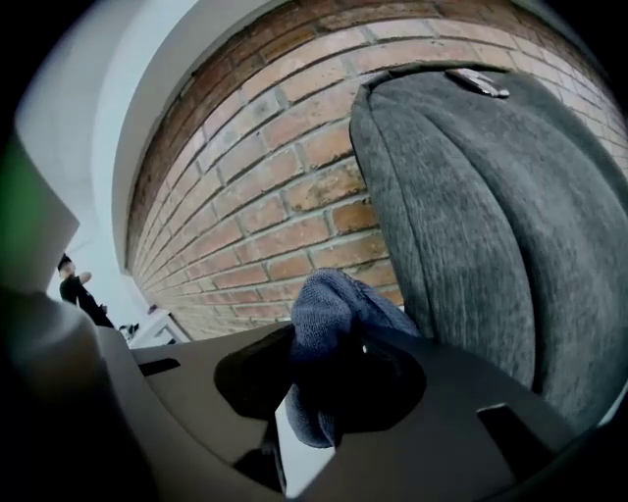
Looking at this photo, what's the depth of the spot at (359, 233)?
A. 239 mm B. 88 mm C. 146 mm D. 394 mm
A
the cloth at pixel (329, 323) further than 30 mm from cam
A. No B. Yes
B
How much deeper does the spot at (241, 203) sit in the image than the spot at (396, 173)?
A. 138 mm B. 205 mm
B
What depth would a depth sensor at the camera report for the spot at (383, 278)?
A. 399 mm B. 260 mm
B
